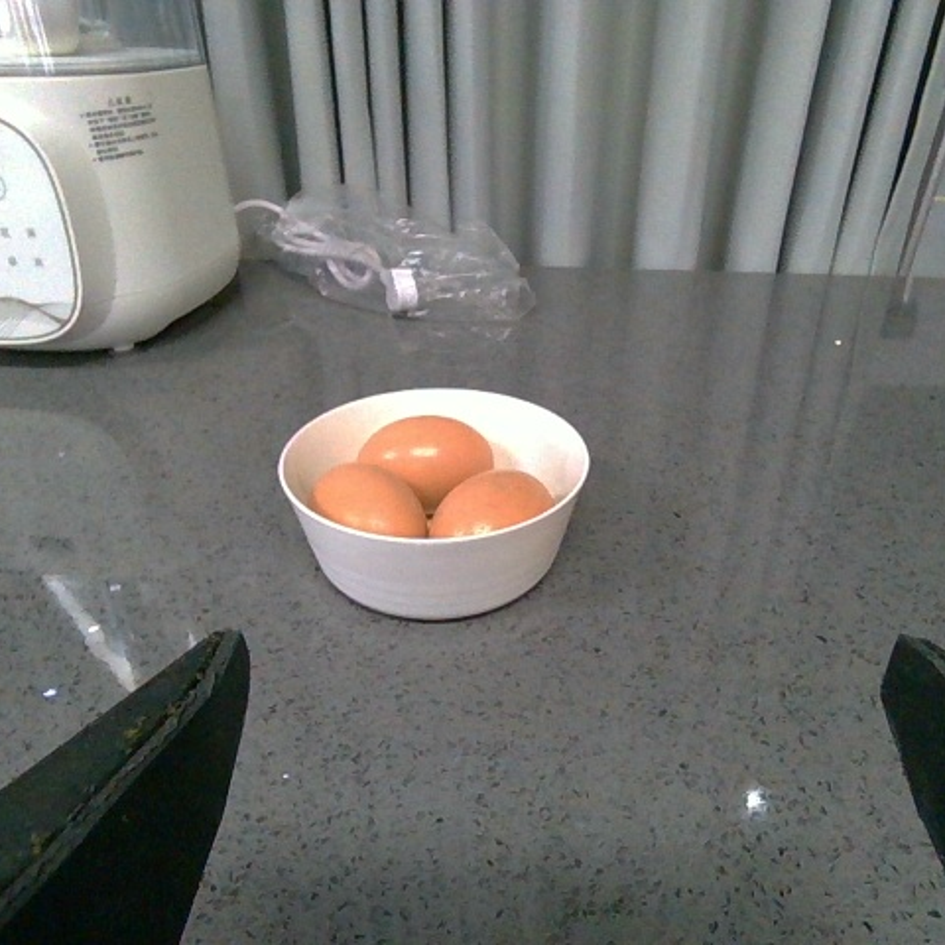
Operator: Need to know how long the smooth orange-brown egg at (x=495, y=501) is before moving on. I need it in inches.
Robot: 1.7
